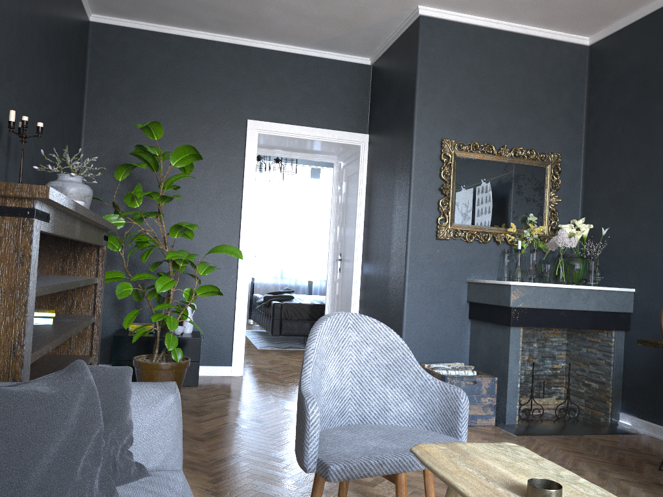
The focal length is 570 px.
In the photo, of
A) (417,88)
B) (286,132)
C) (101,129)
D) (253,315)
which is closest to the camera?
(417,88)

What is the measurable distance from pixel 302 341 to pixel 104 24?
4563 millimetres

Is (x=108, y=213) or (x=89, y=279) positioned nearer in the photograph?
(x=89, y=279)

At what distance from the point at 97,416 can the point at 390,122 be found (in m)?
4.01

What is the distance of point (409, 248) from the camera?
4308mm

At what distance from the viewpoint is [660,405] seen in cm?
381

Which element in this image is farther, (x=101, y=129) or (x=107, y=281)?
(x=101, y=129)

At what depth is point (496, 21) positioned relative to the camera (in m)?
4.48

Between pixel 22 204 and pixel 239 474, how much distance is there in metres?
1.56

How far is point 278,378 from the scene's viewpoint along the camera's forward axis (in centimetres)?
507

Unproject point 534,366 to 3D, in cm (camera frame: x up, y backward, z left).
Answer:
(-86, -452, -160)

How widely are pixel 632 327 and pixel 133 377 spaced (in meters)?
3.69

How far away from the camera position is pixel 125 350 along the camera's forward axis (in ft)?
14.3

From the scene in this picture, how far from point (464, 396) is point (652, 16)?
3.52 meters

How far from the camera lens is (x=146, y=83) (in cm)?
493

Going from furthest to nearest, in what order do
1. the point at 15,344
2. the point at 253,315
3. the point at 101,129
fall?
the point at 253,315 → the point at 101,129 → the point at 15,344

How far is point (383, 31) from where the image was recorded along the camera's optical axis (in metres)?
4.80

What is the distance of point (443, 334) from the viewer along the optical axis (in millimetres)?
4367

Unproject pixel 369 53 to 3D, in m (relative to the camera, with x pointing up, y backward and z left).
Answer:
(1.89, -5.30, -0.35)

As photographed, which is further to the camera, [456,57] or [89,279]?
[456,57]

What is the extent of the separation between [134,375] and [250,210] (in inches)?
66.7

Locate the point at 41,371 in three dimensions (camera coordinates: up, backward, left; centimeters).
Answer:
(-58, -291, 147)

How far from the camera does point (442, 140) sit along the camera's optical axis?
14.3 ft
